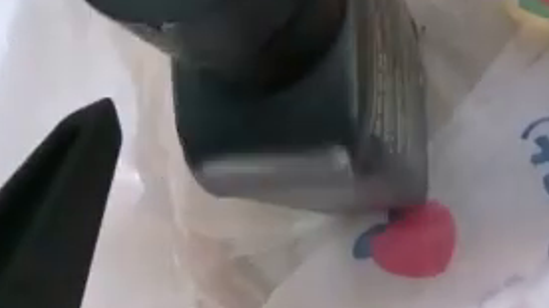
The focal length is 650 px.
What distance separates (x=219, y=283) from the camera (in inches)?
7.33

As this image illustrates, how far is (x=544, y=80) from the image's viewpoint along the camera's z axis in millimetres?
174

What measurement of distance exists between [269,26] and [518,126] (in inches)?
4.17

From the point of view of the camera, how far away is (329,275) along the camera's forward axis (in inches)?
7.10

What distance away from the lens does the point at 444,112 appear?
188 mm

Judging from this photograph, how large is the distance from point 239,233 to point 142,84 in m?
0.053

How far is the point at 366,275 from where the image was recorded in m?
0.177

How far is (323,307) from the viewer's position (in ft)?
0.573

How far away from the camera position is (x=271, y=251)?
0.626ft

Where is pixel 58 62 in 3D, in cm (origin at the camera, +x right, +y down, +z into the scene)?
(-4.7, -2.0, 14.5)

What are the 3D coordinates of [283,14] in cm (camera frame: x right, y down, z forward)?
(0.2, -2.0, 9.5)

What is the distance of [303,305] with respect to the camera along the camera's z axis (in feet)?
0.579

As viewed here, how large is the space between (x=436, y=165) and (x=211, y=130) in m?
0.088

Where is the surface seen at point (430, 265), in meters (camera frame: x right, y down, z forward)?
(0.042, 0.030, 0.172)

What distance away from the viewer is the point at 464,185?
178mm
